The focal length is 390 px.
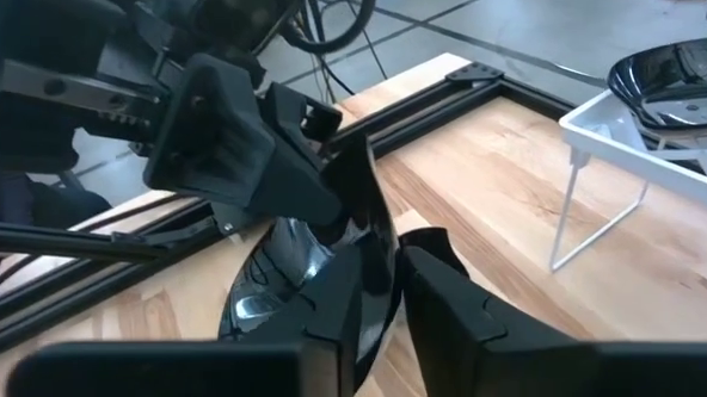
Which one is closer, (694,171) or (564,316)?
(694,171)

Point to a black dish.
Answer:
[310, 270]

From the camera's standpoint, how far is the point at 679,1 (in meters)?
2.28

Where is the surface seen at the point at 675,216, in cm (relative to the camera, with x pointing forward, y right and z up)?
(35.3, 28.9, -1.6)

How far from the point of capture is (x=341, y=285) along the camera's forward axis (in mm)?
79

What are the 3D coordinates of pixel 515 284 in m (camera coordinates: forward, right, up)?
(0.336, 0.139, -0.074)

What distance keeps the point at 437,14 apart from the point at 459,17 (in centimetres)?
20.6

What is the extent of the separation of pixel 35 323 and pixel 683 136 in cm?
57.8

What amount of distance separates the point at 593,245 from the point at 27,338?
0.58 m

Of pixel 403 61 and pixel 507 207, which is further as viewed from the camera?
pixel 403 61

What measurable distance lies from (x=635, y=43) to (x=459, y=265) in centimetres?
239.6

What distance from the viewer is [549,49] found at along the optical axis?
2.21 metres

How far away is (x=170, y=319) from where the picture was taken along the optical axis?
0.39 meters

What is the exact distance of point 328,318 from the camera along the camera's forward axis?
0.07 metres

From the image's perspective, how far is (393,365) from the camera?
30.6 cm

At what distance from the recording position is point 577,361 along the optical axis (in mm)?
39

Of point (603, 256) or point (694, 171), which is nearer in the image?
point (694, 171)

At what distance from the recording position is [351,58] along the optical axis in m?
2.70
